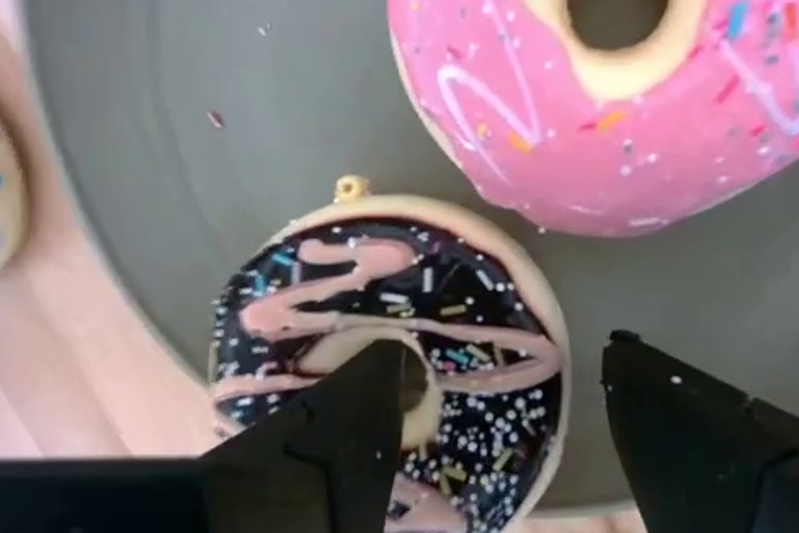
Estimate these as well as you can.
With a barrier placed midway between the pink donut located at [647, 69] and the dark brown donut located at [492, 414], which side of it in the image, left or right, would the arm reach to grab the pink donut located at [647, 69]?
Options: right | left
right
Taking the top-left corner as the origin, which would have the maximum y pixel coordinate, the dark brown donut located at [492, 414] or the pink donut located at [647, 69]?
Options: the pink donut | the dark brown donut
the dark brown donut
